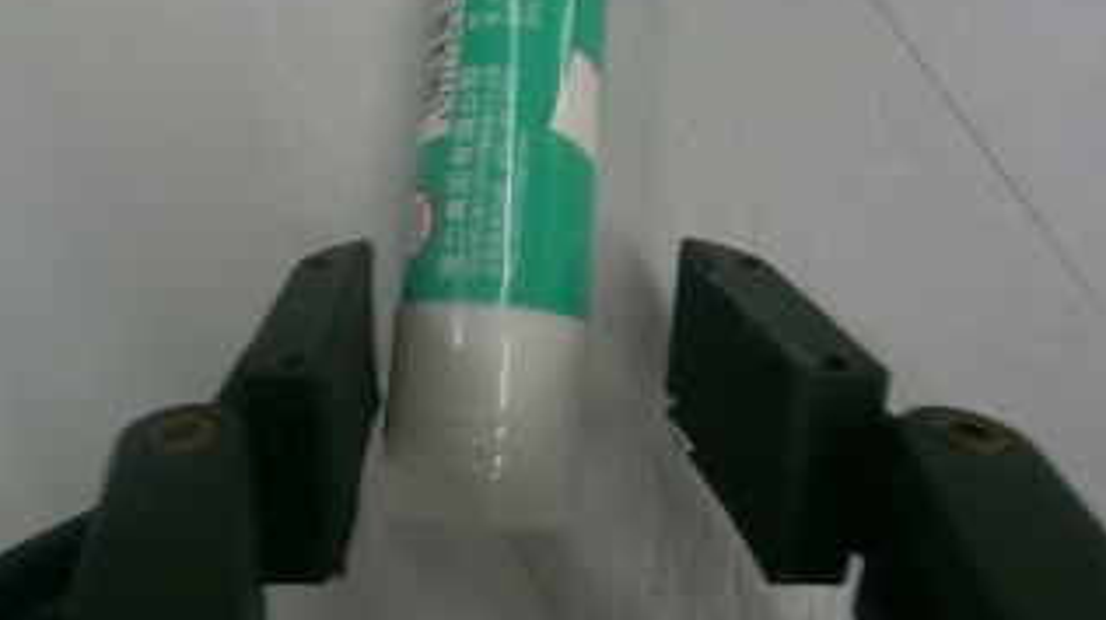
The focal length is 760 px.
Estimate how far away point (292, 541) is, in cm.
7.1
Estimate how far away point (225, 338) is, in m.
0.118
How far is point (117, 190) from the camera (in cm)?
12.4
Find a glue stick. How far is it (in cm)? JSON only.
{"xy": [502, 169], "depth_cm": 9.5}
